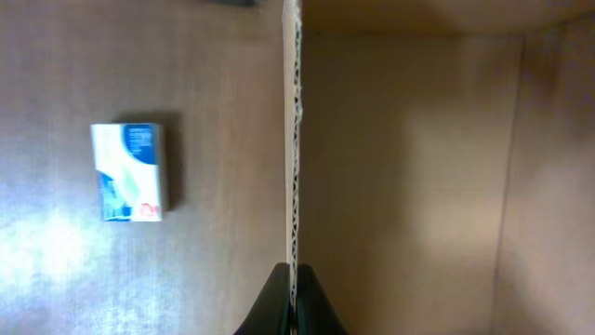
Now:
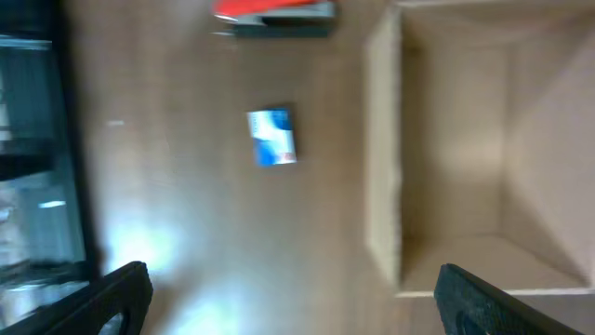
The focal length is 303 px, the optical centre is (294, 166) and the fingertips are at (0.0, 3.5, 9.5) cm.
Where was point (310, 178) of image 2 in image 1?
[190, 246]
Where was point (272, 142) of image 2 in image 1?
[122, 183]
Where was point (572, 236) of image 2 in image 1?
out of view
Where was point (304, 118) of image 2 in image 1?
[193, 143]
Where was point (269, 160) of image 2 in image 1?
[116, 214]
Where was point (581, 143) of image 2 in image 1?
out of view
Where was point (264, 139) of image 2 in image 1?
[111, 175]
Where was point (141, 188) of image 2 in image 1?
out of view
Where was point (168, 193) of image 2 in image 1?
out of view
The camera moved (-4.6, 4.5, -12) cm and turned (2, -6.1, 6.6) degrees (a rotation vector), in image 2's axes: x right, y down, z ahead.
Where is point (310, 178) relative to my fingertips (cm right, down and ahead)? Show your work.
Match in image 1: (190, 246)
Lens distortion: small
Corrected for the turn = (190, 246) rotated by (-2, 6.1, -6.6) degrees = (234, 264)
Parallax in y = 264 − 178 = 86 px
Pixels from centre = 264 − 166 = 98 px
Depth = (focal length × move down − pixels from centre × move ahead) / parallax = (303 × 4.5 − 98 × (-12)) / 86 = (1363.5 − (-1176)) / 86 = 2539.5 / 86 = 29.5 cm
Right of the camera = (x − centre x) × depth / focal length = (310 − 294) × 29.5 / 303 = 1.6 cm
Down from the camera = (y − centre y) × depth / focal length = (178 − 166) × 29.5 / 303 = 1.2 cm
Offset = (right, down, depth) − fingertips = (1.6, 1.2, 29.5) − (0.0, 3.5, 9.5) = (1.6, -2.3, 20.0) cm
Is that point where the fingertips would close? no
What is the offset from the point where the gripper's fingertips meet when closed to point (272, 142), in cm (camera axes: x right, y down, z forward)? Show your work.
Match in image 1: (122, 183)
Lens distortion: small
Corrected for the turn = (122, 183) rotated by (-2, 6.1, -6.6) degrees = (165, 209)
Parallax in x = 165 − 272 = -107 px
Pixels from centre = 165 − 294 = -129 px
Depth = (focal length × move right − pixels from centre × move ahead) / parallax = (303 × (-4.6) − (-129) × (-12)) / (-107) = (-1393.8 − 1548) / (-107) = -2941.8 / (-107) = 27.5 cm
Right of the camera = (x − centre x) × depth / focal length = (272 − 294) × 27.5 / 303 = -2.0 cm
Down from the camera = (y − centre y) × depth / focal length = (142 − 166) × 27.5 / 303 = -2.2 cm
Offset = (right, down, depth) − fingertips = (-2.0, -2.2, 27.5) − (0.0, 3.5, 9.5) = (-2.0, -5.7, 18.0) cm
Is that point where the fingertips would close? no
